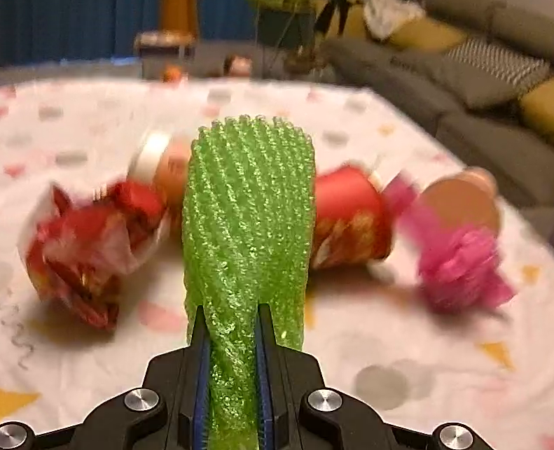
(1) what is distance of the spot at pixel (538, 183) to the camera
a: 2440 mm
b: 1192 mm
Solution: b
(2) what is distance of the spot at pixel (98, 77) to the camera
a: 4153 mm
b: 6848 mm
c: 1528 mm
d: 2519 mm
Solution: d
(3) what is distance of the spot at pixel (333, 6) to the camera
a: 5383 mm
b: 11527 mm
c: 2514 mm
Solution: c
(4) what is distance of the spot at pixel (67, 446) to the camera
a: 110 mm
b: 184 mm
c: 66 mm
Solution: c
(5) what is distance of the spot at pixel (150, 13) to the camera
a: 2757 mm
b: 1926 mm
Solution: a
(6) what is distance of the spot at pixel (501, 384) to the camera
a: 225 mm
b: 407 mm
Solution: a
